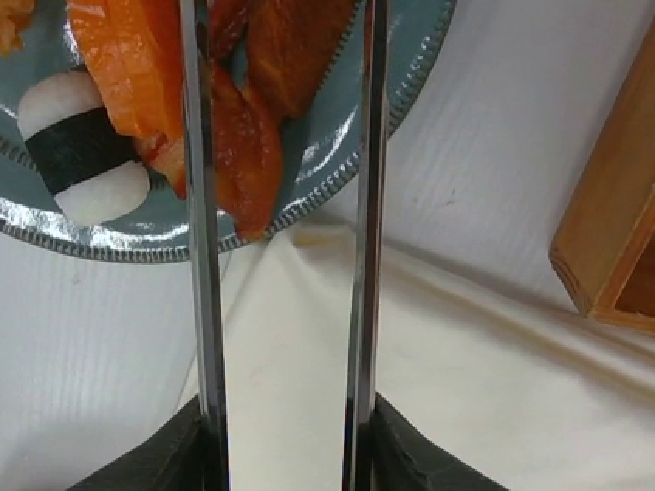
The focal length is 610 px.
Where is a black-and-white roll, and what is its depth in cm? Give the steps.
Location: (95, 174)
Endpoints: (39, 171), (114, 131)
Size in the image = √((114 − 39)² + (171 − 131)²) = 85 px
Physical size ≈ 2.8 cm
Distance from the camera = focal length × physical size / size in the image = 610 × 2.8 / 85 = 20.1 cm
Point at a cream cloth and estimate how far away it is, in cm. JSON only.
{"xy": [593, 420], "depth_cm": 25.2}
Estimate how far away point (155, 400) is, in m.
0.298
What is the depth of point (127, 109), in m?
0.183
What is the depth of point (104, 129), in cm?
19.1
